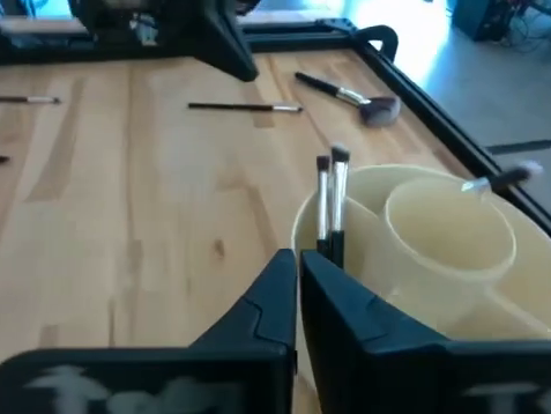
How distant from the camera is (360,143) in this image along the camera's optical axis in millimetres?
428

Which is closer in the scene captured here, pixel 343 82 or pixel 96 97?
pixel 96 97

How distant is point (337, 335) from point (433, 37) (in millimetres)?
3432

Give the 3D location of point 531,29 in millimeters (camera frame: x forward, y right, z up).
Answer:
(2952, 2020, 1396)

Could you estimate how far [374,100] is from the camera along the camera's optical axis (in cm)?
47.5

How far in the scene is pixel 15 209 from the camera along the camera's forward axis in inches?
12.63

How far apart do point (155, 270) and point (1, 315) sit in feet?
0.347

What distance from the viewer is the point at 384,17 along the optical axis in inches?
126.44

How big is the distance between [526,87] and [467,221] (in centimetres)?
285.0

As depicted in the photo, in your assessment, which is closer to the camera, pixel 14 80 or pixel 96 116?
pixel 96 116

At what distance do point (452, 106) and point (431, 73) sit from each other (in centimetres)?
42.3

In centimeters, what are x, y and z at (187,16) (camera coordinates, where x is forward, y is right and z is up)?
(26.8, -6.4, 13.8)

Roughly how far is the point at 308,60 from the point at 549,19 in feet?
10.915

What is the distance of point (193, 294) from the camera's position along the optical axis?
0.913 ft

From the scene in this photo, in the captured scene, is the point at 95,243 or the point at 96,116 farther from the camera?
the point at 96,116

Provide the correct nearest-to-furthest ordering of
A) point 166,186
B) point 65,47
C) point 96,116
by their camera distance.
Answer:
point 166,186
point 96,116
point 65,47

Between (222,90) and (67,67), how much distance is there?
22.3 cm

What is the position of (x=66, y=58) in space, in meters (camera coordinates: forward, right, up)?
(0.513, -0.292, 0.207)

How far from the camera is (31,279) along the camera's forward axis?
0.275 metres

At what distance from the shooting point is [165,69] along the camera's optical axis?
521 mm

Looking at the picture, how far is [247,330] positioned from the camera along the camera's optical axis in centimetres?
6.3

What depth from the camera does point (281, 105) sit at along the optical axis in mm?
472

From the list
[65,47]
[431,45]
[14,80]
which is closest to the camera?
[14,80]
